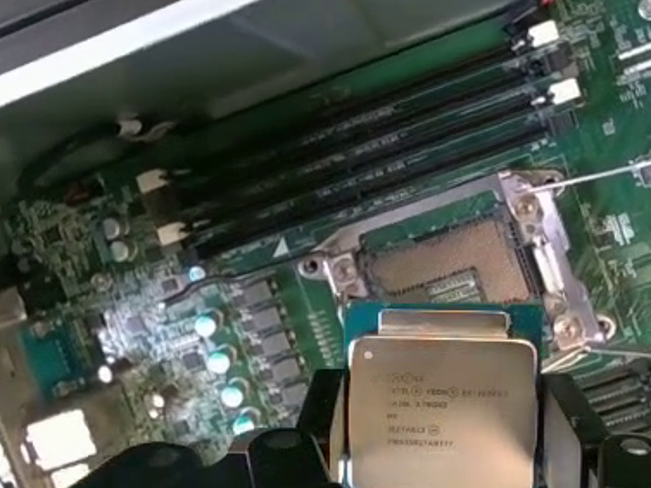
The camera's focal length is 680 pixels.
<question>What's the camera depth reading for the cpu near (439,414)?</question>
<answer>roughly 13.9 cm</answer>
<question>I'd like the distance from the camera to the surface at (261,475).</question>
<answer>roughly 9.9 cm</answer>
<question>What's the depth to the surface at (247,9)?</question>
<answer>roughly 10.4 cm</answer>
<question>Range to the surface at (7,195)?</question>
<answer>roughly 26.1 cm</answer>
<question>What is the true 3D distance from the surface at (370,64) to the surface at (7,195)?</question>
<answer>roughly 14.3 cm</answer>
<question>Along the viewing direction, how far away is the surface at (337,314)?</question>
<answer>roughly 25.6 cm</answer>
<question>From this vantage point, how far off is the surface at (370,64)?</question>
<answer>roughly 25.1 cm</answer>
